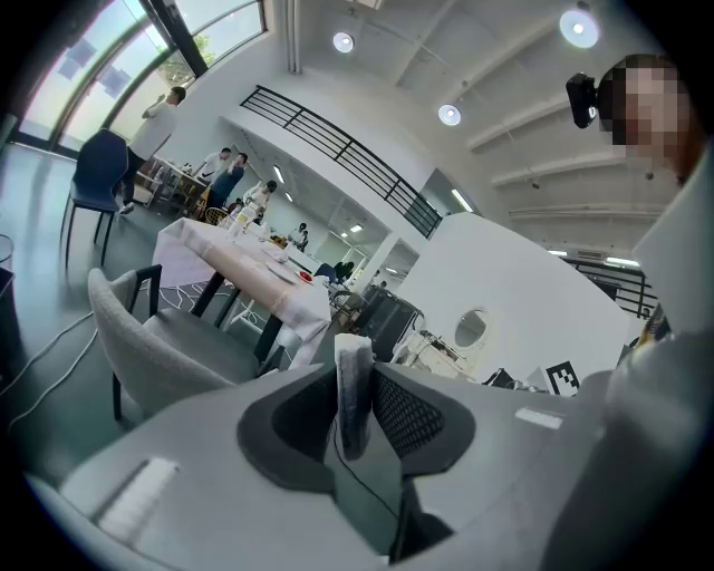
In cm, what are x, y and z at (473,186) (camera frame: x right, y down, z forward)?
(359.6, -295.5, 415.1)

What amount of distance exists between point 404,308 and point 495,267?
163.1 cm

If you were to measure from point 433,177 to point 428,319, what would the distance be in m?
4.11

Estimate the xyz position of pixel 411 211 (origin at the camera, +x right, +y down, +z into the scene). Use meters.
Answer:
(1.424, -1.867, 4.087)

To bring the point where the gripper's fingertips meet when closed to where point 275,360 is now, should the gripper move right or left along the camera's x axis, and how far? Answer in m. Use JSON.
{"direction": "left", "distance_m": 0.246}

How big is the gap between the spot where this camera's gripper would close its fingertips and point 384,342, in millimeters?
2559

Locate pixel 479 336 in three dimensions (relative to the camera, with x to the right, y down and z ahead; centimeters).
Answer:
(164.9, 72.2, 191.9)

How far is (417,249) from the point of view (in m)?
4.19

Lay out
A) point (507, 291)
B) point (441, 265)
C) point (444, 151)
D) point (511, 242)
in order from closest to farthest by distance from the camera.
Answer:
point (507, 291) → point (511, 242) → point (441, 265) → point (444, 151)

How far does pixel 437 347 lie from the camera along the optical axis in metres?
1.99

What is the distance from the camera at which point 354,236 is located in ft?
17.19

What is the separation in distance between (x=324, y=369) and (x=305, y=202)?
230.74 inches

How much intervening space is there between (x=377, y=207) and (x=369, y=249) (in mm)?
1489

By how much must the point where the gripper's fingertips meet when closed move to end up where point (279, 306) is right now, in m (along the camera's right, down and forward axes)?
(-0.269, 0.026, 0.428)

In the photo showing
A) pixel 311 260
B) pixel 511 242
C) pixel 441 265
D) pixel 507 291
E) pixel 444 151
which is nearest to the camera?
pixel 311 260

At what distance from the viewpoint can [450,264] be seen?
10.188 ft

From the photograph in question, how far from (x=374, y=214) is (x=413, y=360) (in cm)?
316.4

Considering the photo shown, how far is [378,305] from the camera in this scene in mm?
2934

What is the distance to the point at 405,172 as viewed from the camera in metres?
3.82

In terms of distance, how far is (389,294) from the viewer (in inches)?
111.54

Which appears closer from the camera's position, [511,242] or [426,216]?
[511,242]

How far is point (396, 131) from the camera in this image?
11.367ft

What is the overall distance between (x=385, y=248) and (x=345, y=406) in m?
4.06

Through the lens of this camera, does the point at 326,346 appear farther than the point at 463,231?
No

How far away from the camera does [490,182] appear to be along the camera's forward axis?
13.779 feet

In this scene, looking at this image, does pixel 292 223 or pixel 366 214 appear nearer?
pixel 366 214

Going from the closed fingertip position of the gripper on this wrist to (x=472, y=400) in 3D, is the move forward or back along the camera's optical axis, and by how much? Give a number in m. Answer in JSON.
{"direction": "back", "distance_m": 0.058}
